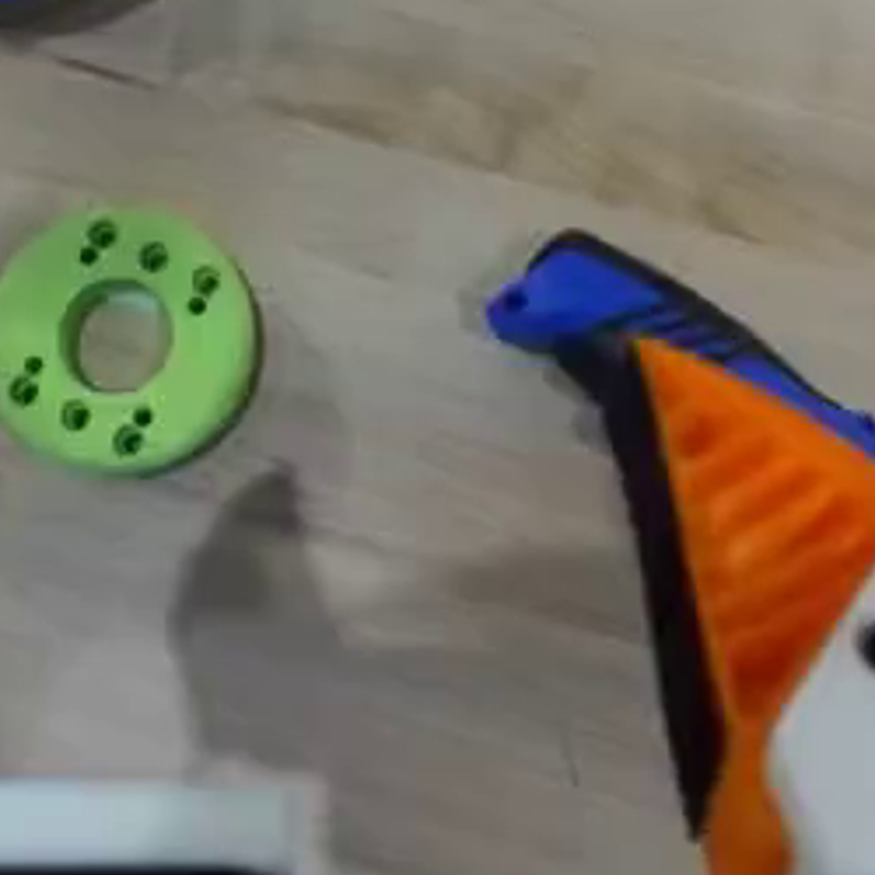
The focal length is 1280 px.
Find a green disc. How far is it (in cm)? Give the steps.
Position in the image: (113, 253)
Endpoints: (120, 208), (120, 474)
Size in the image = 474 − 208 = 266 px
Actual size ≈ 8.8 cm
Depth = focal length × actual size ÷ size in the image = 1280 × 8.8 ÷ 266 = 42.3 cm
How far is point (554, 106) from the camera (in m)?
0.44
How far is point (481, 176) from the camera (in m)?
0.44
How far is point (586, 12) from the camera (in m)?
0.45
